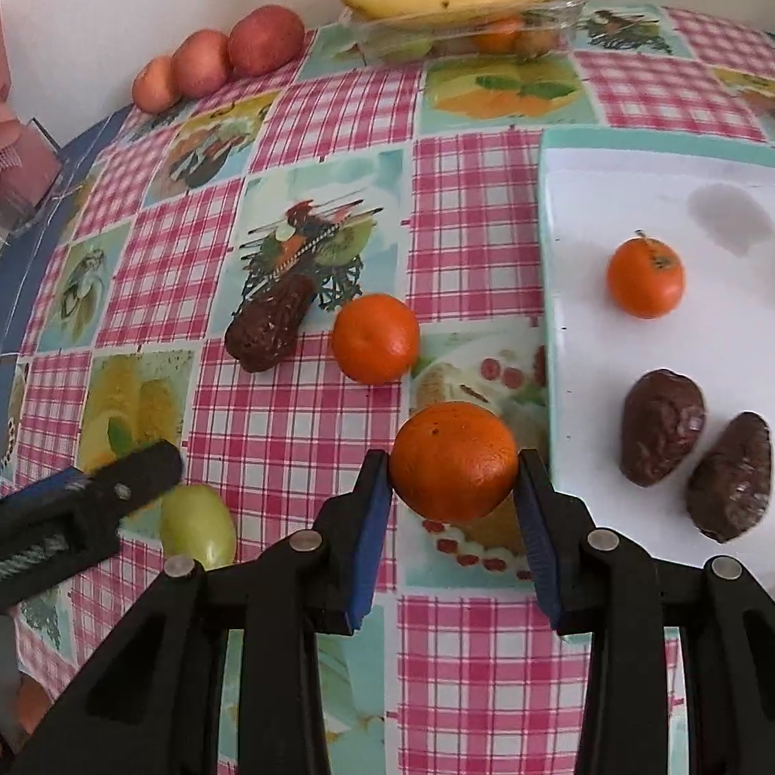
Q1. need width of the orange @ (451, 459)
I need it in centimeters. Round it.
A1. 3cm

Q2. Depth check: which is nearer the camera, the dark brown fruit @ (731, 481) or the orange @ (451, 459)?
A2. the orange

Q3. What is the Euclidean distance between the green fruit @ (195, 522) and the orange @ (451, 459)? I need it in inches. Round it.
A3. 5in

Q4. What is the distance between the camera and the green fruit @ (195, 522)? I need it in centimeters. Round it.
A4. 15cm

